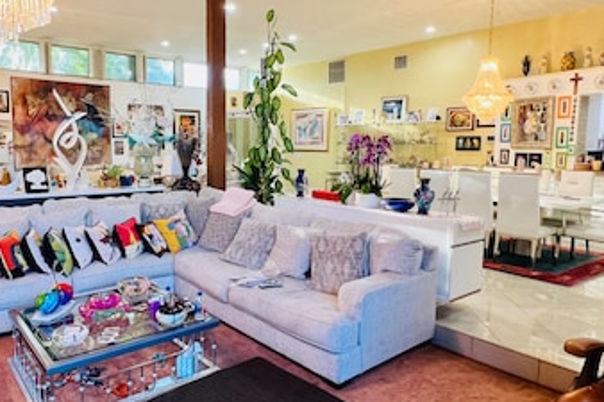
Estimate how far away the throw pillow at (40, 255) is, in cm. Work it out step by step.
Edge pixels: (30, 229), (43, 273)
True size: about 34.2 cm
Size in the image = sqrt((43 - 30)^2 + (273 - 229)^2) = 46 px
Focal length: about 460 px
Depth = focal length * true size / size in the image = 460 * 34.2 / 46 = 342.0 cm
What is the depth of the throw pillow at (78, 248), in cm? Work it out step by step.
Edge pixels: (70, 226), (85, 268)
True size: about 35.2 cm
Size in the image = sqrt((85 - 70)^2 + (268 - 226)^2) = 45 px
Depth = focal length * true size / size in the image = 460 * 35.2 / 45 = 359.8 cm
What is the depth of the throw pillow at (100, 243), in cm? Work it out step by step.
Edge pixels: (95, 224), (111, 263)
True size: about 33.8 cm
Size in the image = sqrt((111 - 95)^2 + (263 - 224)^2) = 42 px
Depth = focal length * true size / size in the image = 460 * 33.8 / 42 = 370.2 cm
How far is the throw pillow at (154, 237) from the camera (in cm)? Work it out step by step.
Edge pixels: (144, 223), (161, 256)
True size: about 31.6 cm
Size in the image = sqrt((161 - 144)^2 + (256 - 223)^2) = 37 px
Depth = focal length * true size / size in the image = 460 * 31.6 / 37 = 392.9 cm
